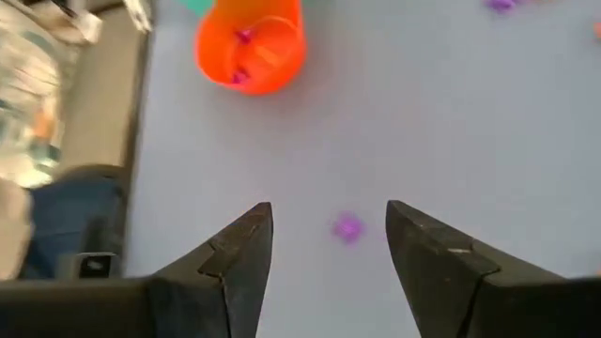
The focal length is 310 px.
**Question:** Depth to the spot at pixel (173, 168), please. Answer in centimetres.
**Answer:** 35.7 centimetres

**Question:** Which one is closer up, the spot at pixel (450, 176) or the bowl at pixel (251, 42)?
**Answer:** the spot at pixel (450, 176)

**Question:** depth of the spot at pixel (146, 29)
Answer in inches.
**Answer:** 16.5 inches

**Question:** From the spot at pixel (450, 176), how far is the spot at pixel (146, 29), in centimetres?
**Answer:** 42.6 centimetres

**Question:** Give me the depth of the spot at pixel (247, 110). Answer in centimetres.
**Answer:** 33.7 centimetres

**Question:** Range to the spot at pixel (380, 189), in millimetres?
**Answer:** 271 millimetres

